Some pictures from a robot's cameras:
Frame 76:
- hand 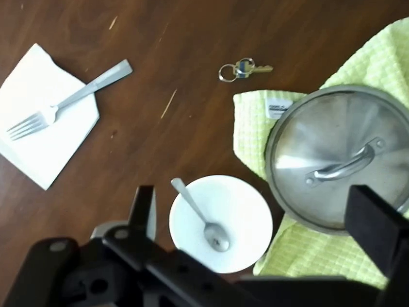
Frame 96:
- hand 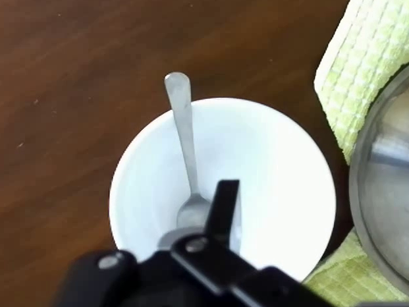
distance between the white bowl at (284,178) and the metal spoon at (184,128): 70 mm
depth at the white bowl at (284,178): 301 mm
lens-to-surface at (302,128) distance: 288 mm
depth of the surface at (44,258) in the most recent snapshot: 342 mm
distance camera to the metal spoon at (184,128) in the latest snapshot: 290 mm
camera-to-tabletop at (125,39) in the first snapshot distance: 488 mm
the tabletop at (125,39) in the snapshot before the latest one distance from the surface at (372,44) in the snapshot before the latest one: 315 mm
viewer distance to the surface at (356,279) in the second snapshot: 330 mm
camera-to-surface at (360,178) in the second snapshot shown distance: 306 mm
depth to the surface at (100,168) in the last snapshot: 328 mm
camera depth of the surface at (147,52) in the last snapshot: 312 mm
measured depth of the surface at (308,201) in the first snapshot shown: 473 mm
